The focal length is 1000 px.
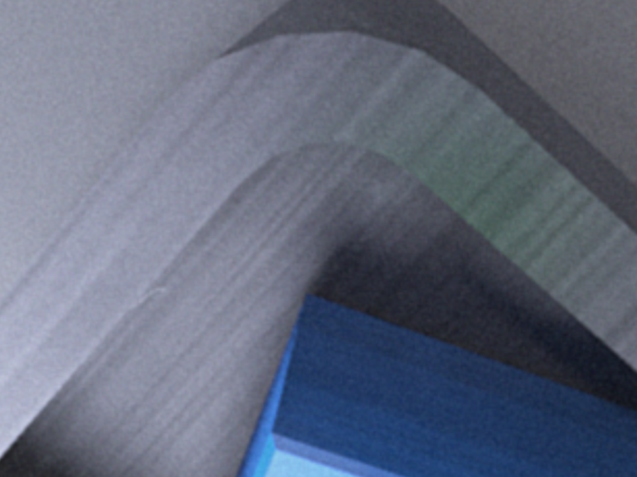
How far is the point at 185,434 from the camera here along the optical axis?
0.157m

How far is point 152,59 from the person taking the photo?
143 mm

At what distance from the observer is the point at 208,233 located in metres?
0.147

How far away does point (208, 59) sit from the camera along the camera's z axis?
0.465 feet

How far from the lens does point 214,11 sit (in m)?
0.140

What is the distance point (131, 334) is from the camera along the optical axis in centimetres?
15.2
